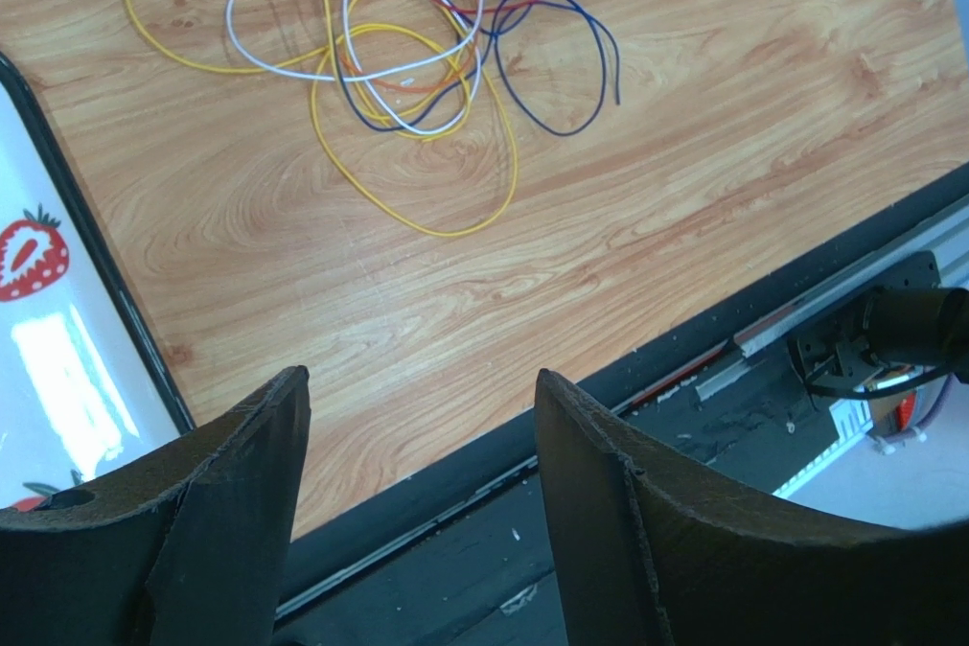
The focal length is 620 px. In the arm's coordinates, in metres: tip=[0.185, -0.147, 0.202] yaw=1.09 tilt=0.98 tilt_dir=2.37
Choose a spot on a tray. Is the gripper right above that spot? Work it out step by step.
Tray: at (91, 261)
Spot straight below the gripper: (278, 357)
Gap right in the picture ≈ -0.088 m
Gap up in the picture ≈ 0.045 m
Picture right, in the arm's axes = (cos(yaw), sin(yaw)) = (cos(1.09), sin(1.09)) = (0.462, 0.887)
Picture up, in the arm's axes = (-sin(yaw), cos(yaw)) = (-0.887, 0.462)
Move = gap right × picture right + gap up × picture up = -0.088 × (0.462, 0.887) + 0.045 × (-0.887, 0.462) = (-0.081, -0.057) m
Goal = tip + move = (0.185, -0.147) + (-0.081, -0.057) = (0.104, -0.204) m
Length of the move = √((-0.081)² + (-0.057)²) = 0.099 m
Lined up (within 0.02 m)? 0.099 ≥ 0.02, so no
